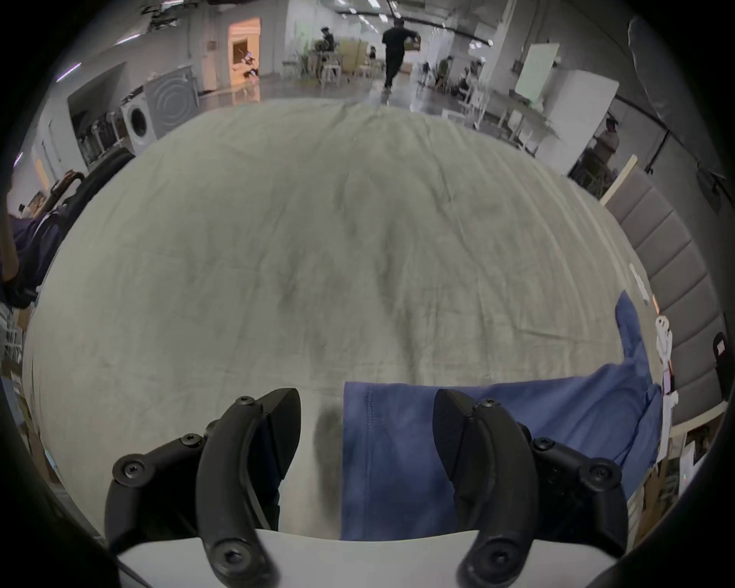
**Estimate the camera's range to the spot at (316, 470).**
10.7 cm

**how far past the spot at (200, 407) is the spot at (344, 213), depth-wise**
10.8 cm

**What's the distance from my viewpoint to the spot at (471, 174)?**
32.6 cm

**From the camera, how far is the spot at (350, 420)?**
12.6 cm

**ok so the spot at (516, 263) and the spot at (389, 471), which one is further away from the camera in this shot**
the spot at (516, 263)

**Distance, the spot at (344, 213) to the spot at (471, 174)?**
27.1 cm

